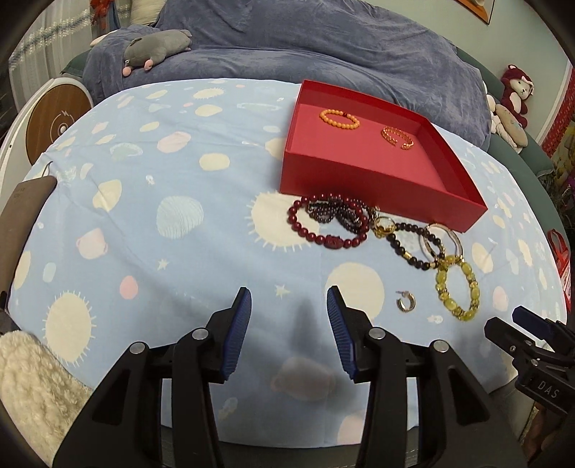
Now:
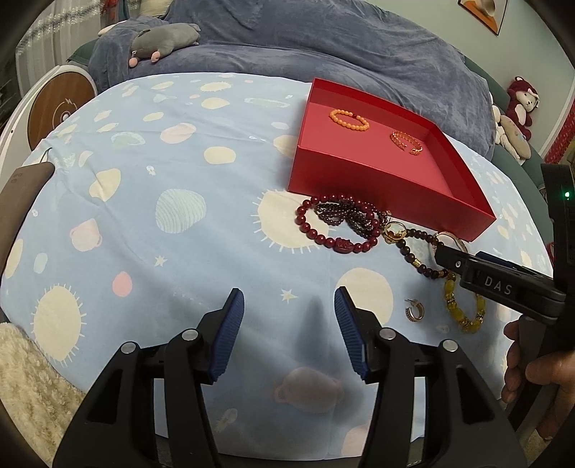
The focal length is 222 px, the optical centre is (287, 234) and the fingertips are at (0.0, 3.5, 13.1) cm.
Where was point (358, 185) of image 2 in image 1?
[348, 183]
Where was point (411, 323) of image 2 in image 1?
[402, 314]
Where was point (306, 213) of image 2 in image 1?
[297, 213]
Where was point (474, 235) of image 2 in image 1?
[466, 226]
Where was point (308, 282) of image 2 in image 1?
[301, 278]
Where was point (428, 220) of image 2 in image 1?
[419, 213]
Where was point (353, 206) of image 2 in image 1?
[342, 203]
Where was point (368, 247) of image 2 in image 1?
[357, 242]
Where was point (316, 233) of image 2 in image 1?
[306, 231]
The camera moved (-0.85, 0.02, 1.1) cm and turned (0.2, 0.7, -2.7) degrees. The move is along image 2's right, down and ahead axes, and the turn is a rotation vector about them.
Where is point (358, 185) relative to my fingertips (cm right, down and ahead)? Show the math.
In image 1: (348, 183)
Lens distortion: too large to triangulate
Depth ~ 17.8 cm
Right of the camera ~ 6.0 cm
Down from the camera ~ -4.1 cm
Offset = (right, down, depth) - fingertips = (6.0, -4.1, 17.8) - (0.0, 3.5, 13.1) = (6.0, -7.6, 4.7) cm
If I closed now, would that point be between the fingertips? no
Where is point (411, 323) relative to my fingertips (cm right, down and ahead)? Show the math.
In image 1: (402, 314)
Lens distortion: too large to triangulate
Depth ~ 14.3 cm
Right of the camera ~ 9.6 cm
Down from the camera ~ 6.9 cm
Offset = (right, down, depth) - fingertips = (9.6, 6.9, 14.3) - (0.0, 3.5, 13.1) = (9.6, 3.4, 1.2) cm
If I closed now, would that point be between the fingertips? no
